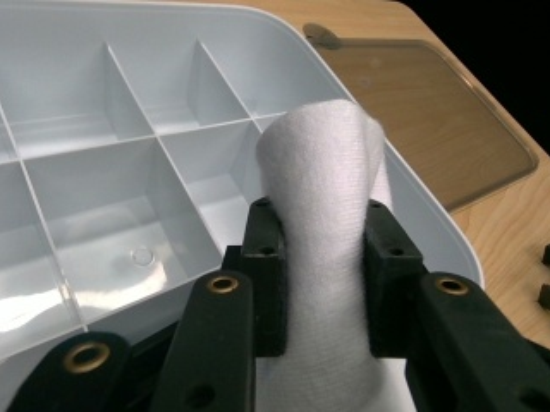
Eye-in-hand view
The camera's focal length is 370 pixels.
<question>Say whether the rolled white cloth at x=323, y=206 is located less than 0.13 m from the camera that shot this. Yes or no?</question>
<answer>Yes</answer>
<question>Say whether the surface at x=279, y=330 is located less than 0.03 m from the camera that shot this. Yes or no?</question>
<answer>No</answer>
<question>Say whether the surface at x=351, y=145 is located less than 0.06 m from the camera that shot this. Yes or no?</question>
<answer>No</answer>
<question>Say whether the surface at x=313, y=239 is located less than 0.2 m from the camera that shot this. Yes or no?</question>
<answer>Yes</answer>
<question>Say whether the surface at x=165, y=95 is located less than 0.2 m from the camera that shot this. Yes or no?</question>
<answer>No</answer>
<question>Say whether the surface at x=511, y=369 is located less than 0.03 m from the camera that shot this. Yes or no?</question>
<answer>No</answer>
